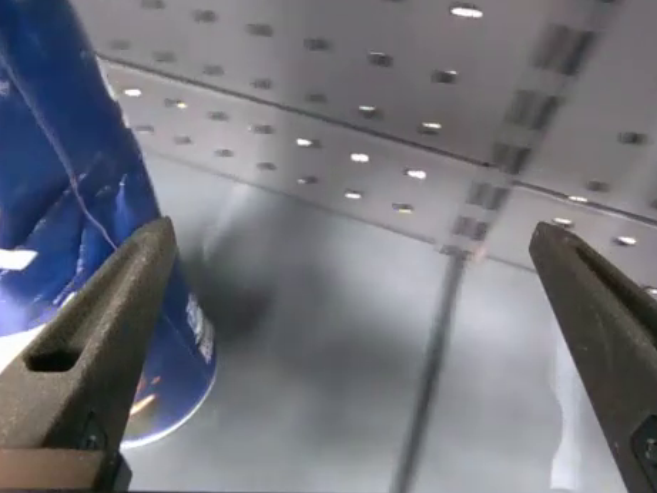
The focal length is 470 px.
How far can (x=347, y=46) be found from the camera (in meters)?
0.178

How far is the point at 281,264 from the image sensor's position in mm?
250

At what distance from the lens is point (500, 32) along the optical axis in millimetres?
154

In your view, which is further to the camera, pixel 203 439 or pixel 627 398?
pixel 203 439

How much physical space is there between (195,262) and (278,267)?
4.4 centimetres

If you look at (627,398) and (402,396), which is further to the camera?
(402,396)

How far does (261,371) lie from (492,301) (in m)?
0.120

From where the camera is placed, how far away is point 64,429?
0.068 meters

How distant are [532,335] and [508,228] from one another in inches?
2.14

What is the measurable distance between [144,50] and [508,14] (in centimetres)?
15.9

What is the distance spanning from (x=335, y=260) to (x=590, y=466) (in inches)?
5.83

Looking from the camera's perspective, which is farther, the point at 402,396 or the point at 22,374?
the point at 402,396

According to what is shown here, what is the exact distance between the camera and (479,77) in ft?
0.557

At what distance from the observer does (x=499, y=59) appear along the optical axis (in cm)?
16.2

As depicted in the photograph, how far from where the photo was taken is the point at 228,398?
20.7 centimetres

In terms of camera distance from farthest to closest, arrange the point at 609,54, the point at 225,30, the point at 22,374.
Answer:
the point at 225,30
the point at 609,54
the point at 22,374

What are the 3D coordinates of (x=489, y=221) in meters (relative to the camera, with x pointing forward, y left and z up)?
(0.224, -0.077, 0.012)

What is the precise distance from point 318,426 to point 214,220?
0.409 ft

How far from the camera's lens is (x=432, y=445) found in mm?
199

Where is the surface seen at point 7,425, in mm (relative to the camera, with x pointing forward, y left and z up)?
(65, 46, -25)

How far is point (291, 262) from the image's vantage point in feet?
0.823

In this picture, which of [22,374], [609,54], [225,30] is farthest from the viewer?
[225,30]

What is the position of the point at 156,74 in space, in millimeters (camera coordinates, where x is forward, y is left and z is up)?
(227, 85, 84)
